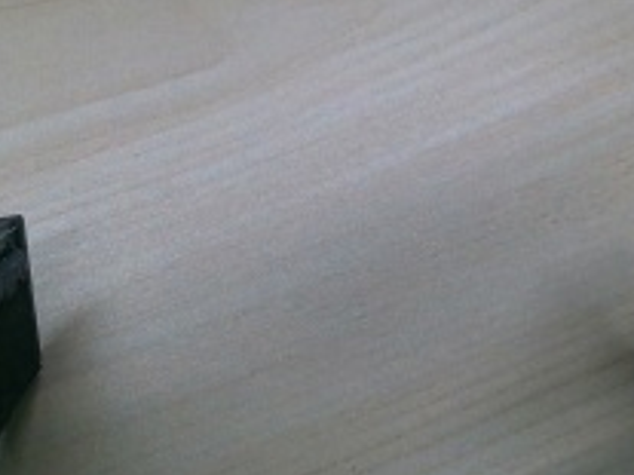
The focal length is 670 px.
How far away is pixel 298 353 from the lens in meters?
0.10

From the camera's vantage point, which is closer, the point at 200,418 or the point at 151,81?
the point at 200,418

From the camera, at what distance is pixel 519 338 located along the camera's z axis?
0.10 m

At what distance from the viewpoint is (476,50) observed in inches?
5.02

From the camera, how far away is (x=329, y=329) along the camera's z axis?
104mm

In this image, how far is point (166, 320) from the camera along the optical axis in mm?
103

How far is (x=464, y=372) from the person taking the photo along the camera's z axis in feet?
0.33

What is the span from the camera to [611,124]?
12.2 centimetres

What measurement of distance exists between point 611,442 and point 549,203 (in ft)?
0.13

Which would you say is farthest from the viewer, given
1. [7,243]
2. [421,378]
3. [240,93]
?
[240,93]

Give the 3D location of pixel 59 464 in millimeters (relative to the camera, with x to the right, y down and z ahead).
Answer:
(-37, 32, 94)

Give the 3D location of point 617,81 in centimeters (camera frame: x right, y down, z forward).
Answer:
(5.6, -2.9, 12.6)

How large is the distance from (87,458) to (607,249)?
0.09 metres

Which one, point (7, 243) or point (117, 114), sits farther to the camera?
point (117, 114)

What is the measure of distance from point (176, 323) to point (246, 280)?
0.01 metres

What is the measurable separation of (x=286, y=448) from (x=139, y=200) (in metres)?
0.05

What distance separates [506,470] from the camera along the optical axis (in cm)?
9.5

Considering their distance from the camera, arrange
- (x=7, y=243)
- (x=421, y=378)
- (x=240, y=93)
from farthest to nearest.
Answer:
1. (x=240, y=93)
2. (x=421, y=378)
3. (x=7, y=243)

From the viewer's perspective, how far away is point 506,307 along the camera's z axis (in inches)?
4.18

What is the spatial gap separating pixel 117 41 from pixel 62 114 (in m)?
0.02

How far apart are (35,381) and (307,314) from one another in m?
0.04

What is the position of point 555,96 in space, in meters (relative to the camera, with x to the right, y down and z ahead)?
(0.044, -0.026, 0.124)
